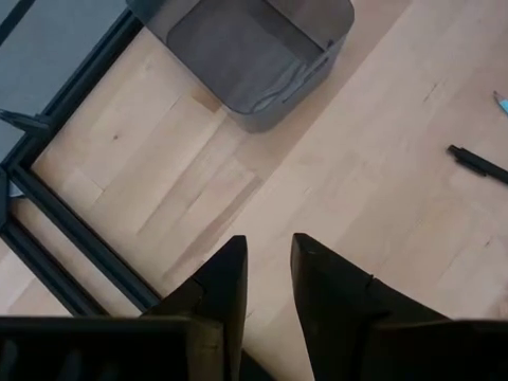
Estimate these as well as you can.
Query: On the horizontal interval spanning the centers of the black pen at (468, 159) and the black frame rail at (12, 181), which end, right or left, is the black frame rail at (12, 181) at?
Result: left
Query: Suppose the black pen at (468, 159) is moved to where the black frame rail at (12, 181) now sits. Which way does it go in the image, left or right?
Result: left
